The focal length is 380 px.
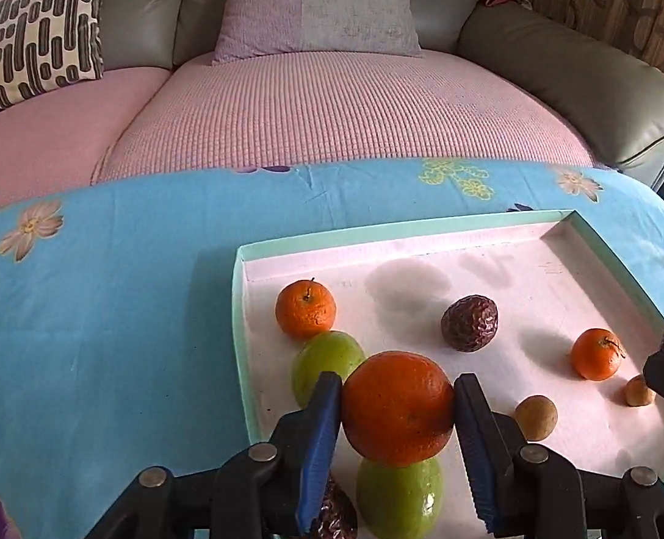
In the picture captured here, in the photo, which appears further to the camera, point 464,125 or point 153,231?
point 464,125

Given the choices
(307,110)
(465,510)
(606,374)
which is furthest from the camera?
(307,110)

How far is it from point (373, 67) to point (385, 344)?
19.90 inches

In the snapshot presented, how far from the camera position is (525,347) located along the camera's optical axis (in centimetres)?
21.3

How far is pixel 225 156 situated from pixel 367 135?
159mm

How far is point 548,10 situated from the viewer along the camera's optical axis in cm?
88.3

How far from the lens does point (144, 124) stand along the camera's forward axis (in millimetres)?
430

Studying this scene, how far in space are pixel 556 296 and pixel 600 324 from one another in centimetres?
4.2

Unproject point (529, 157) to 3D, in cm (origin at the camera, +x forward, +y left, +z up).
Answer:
(43.6, -25.9, 15.5)

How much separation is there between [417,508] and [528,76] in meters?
0.75

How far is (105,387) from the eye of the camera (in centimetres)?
18.8

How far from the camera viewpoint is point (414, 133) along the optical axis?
0.42 m

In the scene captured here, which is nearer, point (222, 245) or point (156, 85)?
point (222, 245)

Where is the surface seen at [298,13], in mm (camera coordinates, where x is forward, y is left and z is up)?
(557, 80, 457)

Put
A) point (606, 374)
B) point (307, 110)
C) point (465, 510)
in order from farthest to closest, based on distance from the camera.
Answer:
point (307, 110) > point (606, 374) > point (465, 510)

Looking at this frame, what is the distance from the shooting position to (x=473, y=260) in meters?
0.27

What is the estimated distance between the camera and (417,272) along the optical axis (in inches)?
10.04

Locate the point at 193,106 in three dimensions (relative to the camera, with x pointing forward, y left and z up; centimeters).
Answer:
(44.7, 19.3, 21.7)

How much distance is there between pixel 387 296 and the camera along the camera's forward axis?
241 millimetres

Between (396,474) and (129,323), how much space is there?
0.19 meters

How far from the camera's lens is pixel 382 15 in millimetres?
583

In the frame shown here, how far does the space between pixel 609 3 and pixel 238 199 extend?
1059mm

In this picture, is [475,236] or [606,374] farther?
[475,236]
